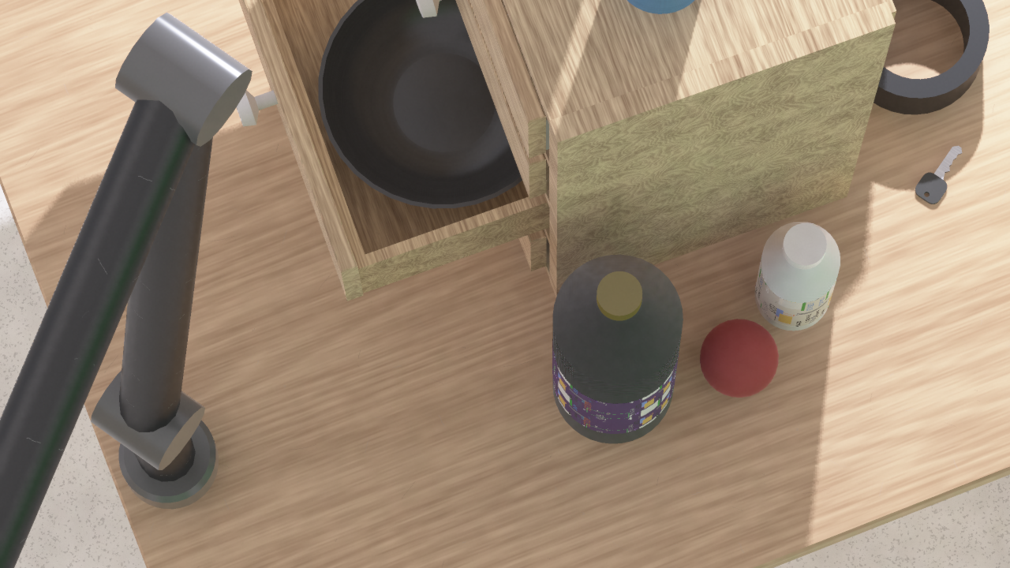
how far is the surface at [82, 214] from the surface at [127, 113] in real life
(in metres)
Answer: roughly 0.08 m
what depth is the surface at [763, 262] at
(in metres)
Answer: 3.11 m, roughly.
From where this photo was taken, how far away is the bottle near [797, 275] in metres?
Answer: Roughly 3.09 m.
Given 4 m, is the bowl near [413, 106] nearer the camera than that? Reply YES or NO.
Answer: YES
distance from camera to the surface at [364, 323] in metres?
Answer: I'd say 3.22 m.
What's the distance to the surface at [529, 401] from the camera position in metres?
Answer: Close to 3.21 m.
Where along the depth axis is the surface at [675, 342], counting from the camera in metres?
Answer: It's about 2.98 m away.
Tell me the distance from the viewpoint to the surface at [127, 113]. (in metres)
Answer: About 3.26 m from the camera.
